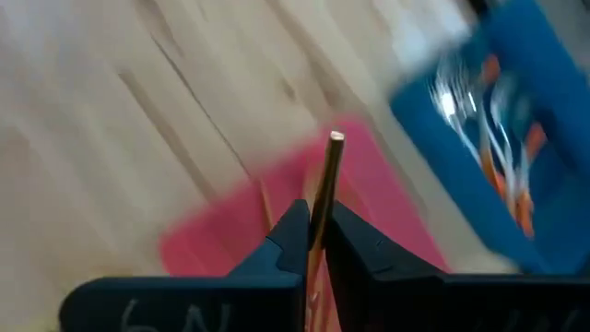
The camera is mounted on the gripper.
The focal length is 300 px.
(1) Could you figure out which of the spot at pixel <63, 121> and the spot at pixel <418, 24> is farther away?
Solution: The spot at pixel <418, 24>
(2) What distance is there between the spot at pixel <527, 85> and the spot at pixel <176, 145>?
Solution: About 42.0 centimeters
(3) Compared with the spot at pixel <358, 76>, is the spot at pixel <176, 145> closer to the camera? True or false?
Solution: True
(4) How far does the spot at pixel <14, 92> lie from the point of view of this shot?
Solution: About 24.6 centimeters
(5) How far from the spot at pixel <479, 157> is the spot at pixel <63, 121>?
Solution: About 43.1 centimeters
